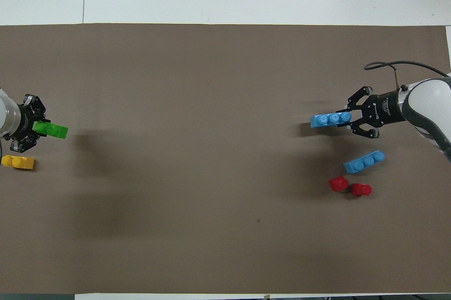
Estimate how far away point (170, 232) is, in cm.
83.0
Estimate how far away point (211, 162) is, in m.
0.85
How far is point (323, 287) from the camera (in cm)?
81.4
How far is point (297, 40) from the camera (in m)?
0.90
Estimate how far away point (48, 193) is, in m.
0.84
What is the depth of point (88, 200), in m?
0.84
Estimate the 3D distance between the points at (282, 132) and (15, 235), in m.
0.82
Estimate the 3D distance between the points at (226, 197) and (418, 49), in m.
0.74
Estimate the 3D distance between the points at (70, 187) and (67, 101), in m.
0.26
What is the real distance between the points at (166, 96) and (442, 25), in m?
0.87
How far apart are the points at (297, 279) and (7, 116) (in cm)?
80.1
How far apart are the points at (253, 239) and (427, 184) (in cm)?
53.0
